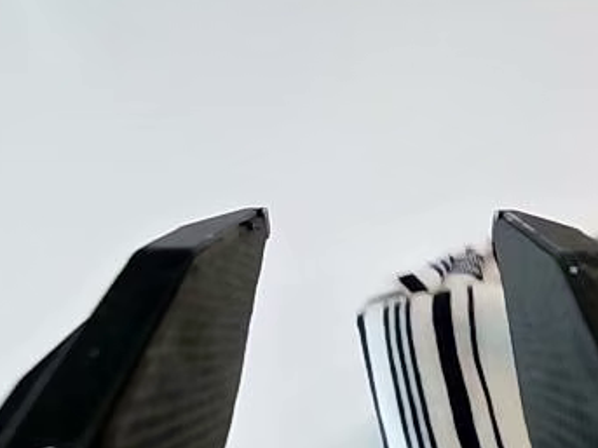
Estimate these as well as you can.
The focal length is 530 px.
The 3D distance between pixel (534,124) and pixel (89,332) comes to 20 centimeters.
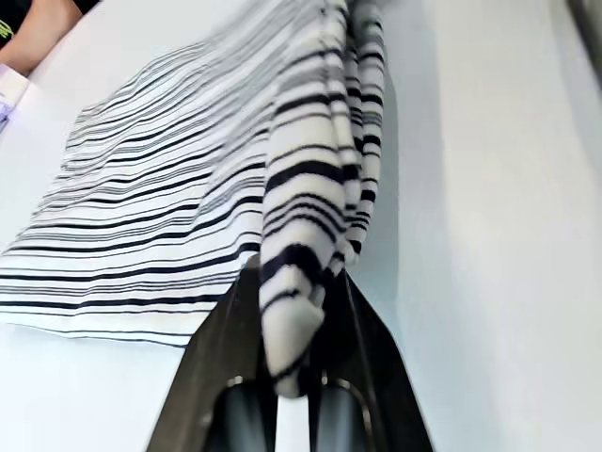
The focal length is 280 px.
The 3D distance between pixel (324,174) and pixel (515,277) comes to 9 centimeters.
